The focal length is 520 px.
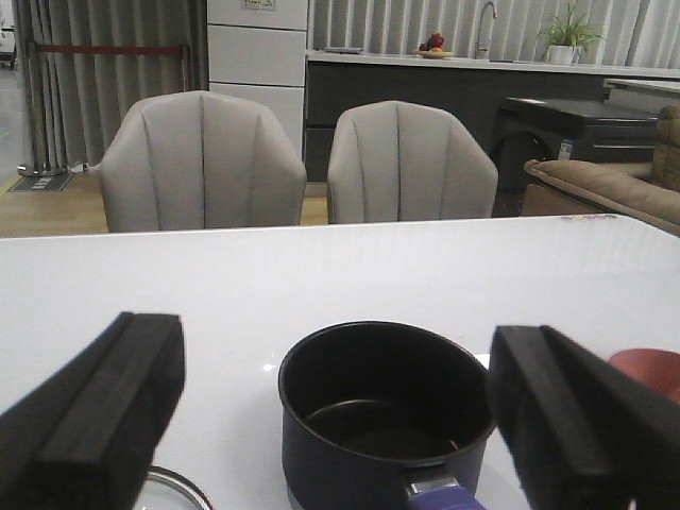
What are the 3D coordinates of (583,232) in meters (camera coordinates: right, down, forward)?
(0.468, 0.001, 1.010)

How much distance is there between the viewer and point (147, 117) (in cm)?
128.0

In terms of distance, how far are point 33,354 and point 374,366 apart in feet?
1.183

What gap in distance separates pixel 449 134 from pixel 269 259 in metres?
0.822

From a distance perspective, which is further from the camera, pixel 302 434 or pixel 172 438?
pixel 172 438

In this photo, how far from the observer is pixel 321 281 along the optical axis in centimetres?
74.8

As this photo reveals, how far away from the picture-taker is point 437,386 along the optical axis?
0.468 m

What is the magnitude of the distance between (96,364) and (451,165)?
1.408 m

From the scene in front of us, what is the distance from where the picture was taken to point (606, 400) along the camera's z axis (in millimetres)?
80

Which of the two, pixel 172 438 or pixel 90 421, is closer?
pixel 90 421

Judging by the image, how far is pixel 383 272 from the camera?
2.582ft

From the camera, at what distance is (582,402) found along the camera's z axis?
0.085 m

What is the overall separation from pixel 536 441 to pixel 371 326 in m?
0.397

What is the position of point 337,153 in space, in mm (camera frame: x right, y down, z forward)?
(-9, -200, 1339)

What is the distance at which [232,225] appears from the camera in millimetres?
1382

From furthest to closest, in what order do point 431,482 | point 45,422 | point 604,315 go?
point 604,315, point 431,482, point 45,422

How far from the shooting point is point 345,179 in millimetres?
1323

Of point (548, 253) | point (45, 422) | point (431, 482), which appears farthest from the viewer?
point (548, 253)

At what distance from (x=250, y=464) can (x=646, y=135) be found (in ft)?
6.874

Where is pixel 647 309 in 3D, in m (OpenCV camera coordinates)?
(0.427, 0.109, 0.731)

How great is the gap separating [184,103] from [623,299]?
1069 millimetres

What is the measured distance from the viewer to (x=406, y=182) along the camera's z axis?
57.68 inches

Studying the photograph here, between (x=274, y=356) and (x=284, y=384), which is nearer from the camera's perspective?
(x=284, y=384)
